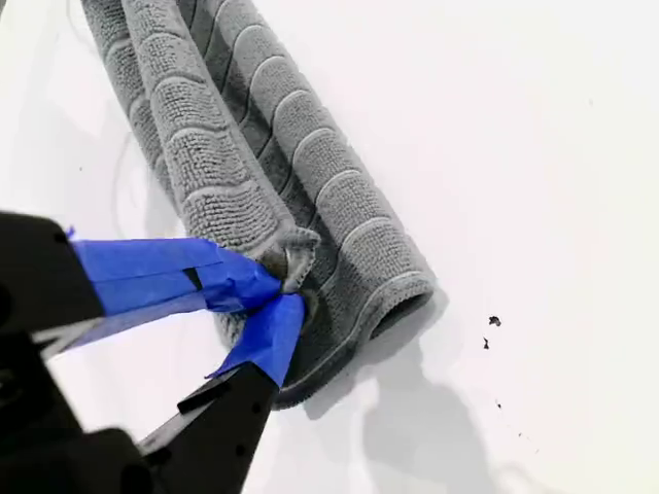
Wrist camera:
Operator: the camera and the towel near (258, 135) more than 15 inches apart?
Robot: No.
Operator: the camera and pixel (351, 146) more than 10 inches apart?
Robot: No.
Operator: the camera and pixel (625, 413) more than 3 inches apart?
Robot: Yes.
Operator: the camera and pixel (622, 210) more than 4 inches apart?
Robot: Yes.
Operator: the camera and pixel (536, 450) more than 3 inches apart?
Robot: Yes.
